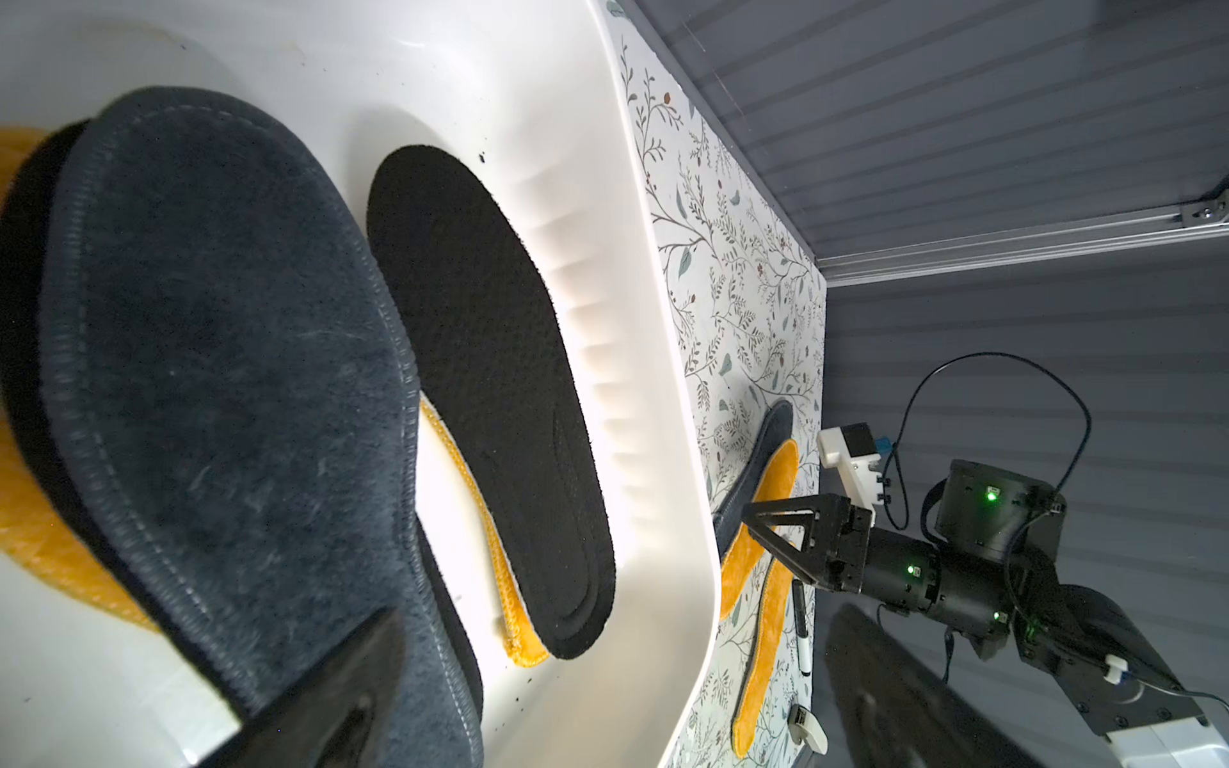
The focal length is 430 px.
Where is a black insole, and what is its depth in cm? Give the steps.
Position in the image: (463, 278)
Opposite edges: (413, 146), (596, 637)
Apparent size = sqrt((596 - 413)^2 + (637 - 146)^2) = 524 px
Real size ≈ 23.4 cm
Distance from the camera = focal length * real size / apparent size = 430 * 23.4 / 524 = 19.2 cm
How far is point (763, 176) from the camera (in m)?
0.558
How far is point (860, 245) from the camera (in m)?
0.708
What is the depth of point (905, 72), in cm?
38.6
